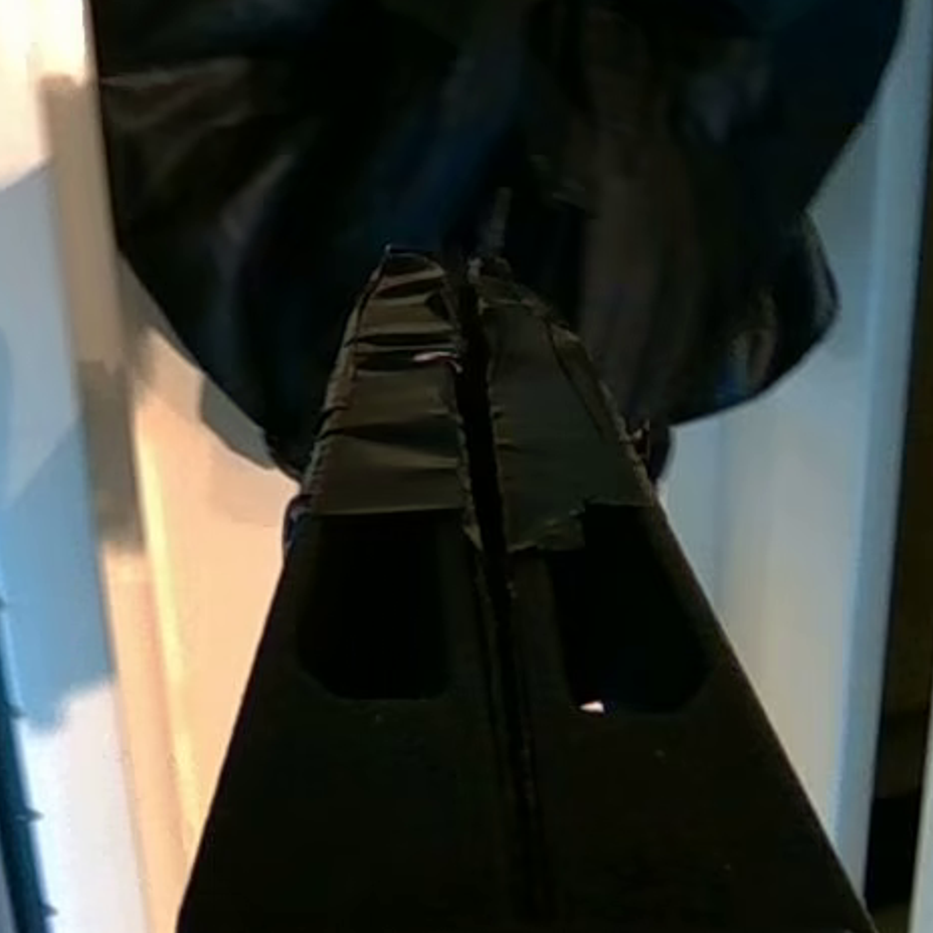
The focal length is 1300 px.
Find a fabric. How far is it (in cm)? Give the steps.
Position in the image: (457, 49)
Opposite edges: (100, 112), (901, 2)
Span in the image = sqrt((901 - 100)^2 + (112 - 2)^2) = 809 px
True span: about 16.3 cm
Distance = focal length * true span / span in the image = 1300 * 16.3 / 809 = 26.2 cm
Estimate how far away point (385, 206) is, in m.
0.264
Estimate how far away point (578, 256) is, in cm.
26.9
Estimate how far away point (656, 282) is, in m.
0.277
